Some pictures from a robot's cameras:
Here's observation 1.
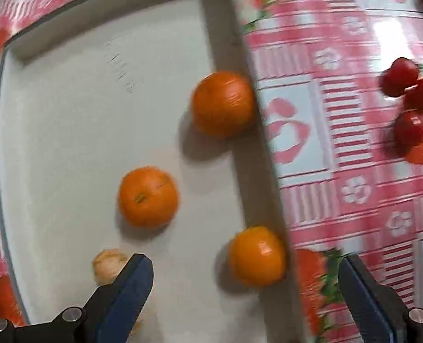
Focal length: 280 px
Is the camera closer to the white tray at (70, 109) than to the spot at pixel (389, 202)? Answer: no
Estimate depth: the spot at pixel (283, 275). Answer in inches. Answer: approximately 5.6 inches
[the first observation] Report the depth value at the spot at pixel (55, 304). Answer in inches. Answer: approximately 7.7 inches
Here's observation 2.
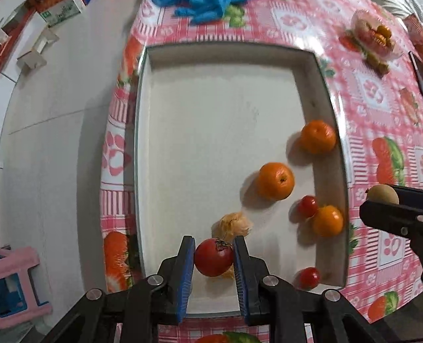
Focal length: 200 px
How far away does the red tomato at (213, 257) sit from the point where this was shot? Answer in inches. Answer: approximately 4.1 inches
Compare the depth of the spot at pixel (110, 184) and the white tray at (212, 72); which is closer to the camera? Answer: the spot at pixel (110, 184)
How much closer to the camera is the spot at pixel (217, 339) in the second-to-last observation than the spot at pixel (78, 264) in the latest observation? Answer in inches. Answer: 20.4 inches
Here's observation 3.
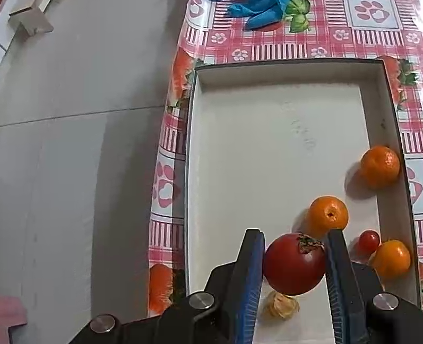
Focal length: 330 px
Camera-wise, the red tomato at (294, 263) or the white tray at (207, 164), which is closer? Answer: the red tomato
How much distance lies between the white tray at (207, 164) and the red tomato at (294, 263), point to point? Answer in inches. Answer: approximately 9.6 inches
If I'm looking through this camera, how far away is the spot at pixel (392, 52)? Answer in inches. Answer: approximately 13.3 inches
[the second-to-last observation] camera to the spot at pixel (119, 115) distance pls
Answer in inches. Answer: approximately 7.8 inches
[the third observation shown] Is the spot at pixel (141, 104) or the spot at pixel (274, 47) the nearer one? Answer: the spot at pixel (274, 47)
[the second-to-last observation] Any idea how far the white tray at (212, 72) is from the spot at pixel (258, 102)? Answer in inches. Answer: approximately 2.6 inches
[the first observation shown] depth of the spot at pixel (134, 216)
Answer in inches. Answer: approximately 6.1 inches
